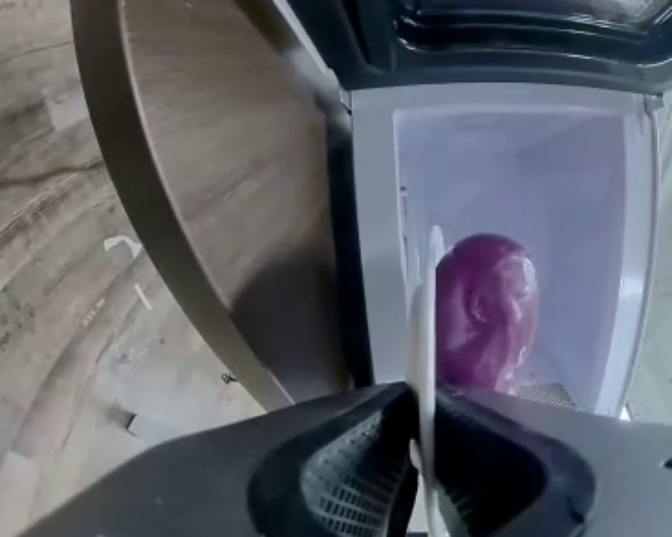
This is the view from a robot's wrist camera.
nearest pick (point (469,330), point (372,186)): point (469,330)
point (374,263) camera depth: 197 mm
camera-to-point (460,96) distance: 146 mm
